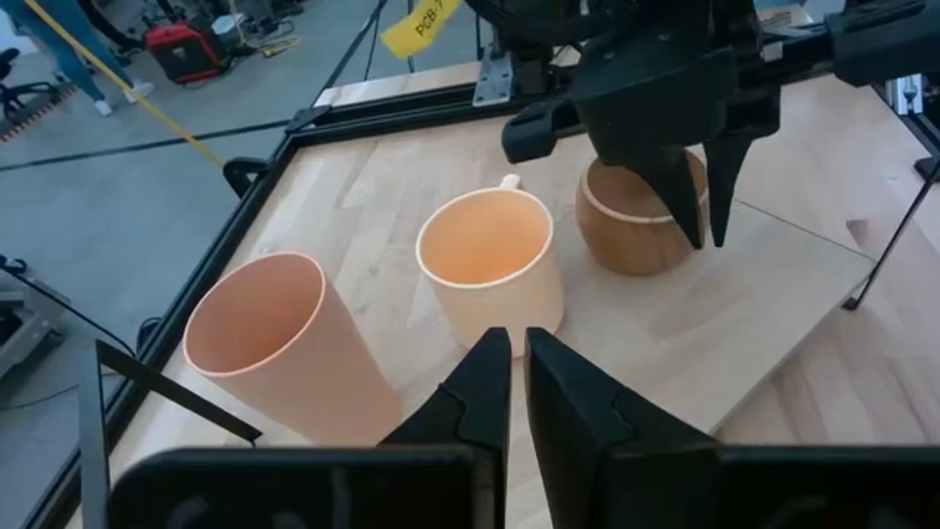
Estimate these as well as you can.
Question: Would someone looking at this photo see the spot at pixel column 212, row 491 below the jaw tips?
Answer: yes

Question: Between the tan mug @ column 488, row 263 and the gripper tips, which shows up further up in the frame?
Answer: the tan mug @ column 488, row 263

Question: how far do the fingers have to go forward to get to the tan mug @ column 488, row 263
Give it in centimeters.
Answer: 22.9

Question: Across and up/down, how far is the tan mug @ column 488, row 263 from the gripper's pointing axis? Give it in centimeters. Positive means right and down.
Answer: [-0.1, 5.9]

